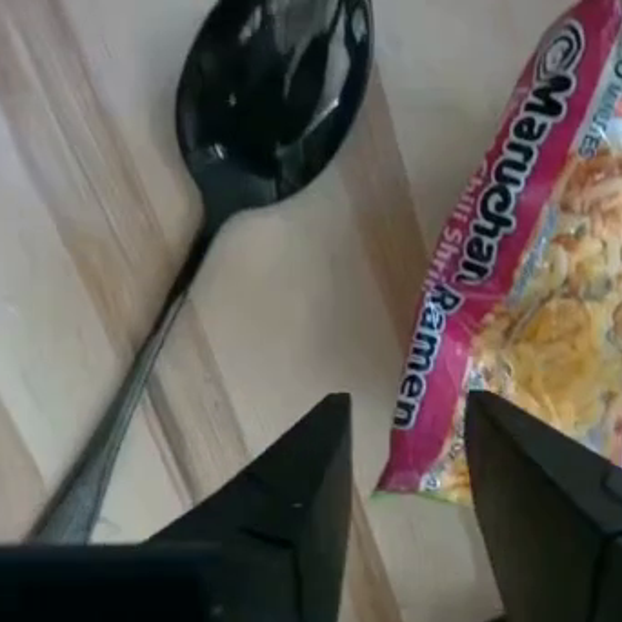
**Which half of a non-mirrored copy of this photo contains the ramen packet @ (604, 291), right or left?
A) right
B) left**
A

**If the black spoon @ (268, 82) is tapped gently on its right side as the camera sees it, so it shifts a bit, are the ramen packet @ (604, 291) and the black spoon @ (268, 82) further apart or closer together afterwards?
A) closer together
B) further apart**
B

